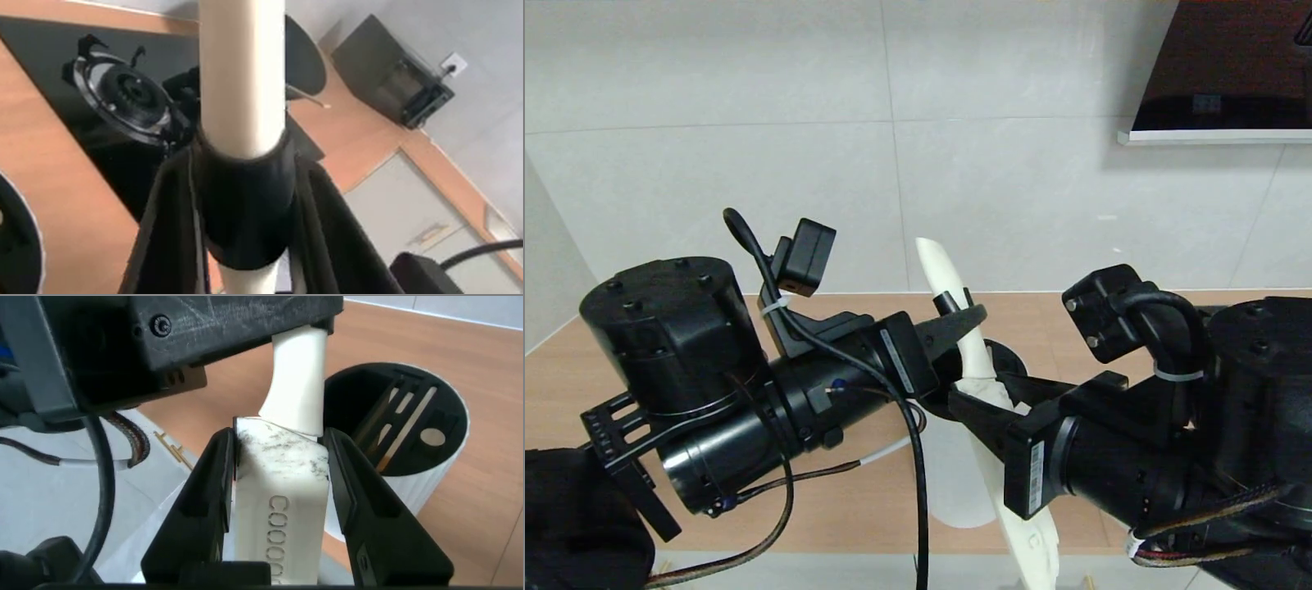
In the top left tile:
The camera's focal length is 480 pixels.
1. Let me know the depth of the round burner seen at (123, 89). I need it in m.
0.721
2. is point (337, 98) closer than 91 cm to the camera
No
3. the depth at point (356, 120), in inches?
58.8
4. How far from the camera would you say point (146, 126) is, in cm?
73.4
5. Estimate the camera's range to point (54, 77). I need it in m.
0.683
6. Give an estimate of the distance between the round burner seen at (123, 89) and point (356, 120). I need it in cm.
91.4
